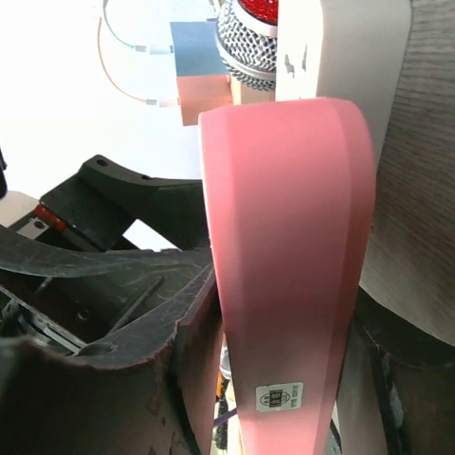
If the only one of the white power strip near (x=342, y=38) and the pink triangular power strip near (x=286, y=151) left unmoved is the one nearest the lens, is the white power strip near (x=342, y=38) left unmoved?
Answer:
no
Is it correct to say that the white power strip near (x=342, y=38) sits farther from the camera than the pink triangular power strip near (x=286, y=151)?
Answer:
yes
Which side of the white power strip near (x=342, y=38) do I nudge, left or right, so it ends up closer to the middle of the image?
Answer:
right
If one sentence says the white power strip near (x=342, y=38) is not left of centre and another says the white power strip near (x=342, y=38) is not right of centre, which sentence is wrong, the second or the first?
Answer:
the second
